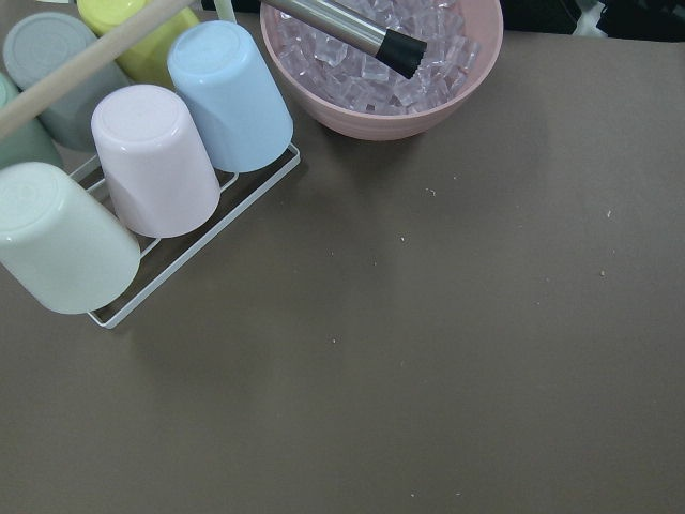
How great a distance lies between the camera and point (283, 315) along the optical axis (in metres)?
0.42

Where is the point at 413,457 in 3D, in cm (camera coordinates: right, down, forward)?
(5.6, 15.7, 39.4)

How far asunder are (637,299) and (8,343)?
540mm

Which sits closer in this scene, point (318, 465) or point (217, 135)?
point (217, 135)

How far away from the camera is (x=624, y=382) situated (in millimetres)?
418

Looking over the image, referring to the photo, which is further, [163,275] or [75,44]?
[163,275]

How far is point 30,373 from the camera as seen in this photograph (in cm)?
40.4

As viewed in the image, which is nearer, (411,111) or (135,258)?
(135,258)

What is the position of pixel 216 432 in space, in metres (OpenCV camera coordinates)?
(-0.100, 0.137, 0.395)

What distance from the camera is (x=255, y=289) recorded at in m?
0.43

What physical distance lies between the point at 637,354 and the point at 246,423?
33.4cm

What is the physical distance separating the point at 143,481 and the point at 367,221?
0.918ft

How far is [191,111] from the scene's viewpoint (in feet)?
1.07

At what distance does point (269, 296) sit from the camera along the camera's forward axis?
43.0cm

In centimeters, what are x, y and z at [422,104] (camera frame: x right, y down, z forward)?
(6.9, -13.6, 43.5)

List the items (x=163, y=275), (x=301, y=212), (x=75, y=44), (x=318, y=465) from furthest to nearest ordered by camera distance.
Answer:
1. (x=301, y=212)
2. (x=163, y=275)
3. (x=318, y=465)
4. (x=75, y=44)

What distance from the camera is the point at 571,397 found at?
41.3cm

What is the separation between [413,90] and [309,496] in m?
0.35

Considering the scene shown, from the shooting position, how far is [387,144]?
0.48 metres

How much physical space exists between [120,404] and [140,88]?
0.25 metres

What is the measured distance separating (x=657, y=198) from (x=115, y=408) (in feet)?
1.70

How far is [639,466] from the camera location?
398 mm

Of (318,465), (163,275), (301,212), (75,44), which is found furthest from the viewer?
(301,212)
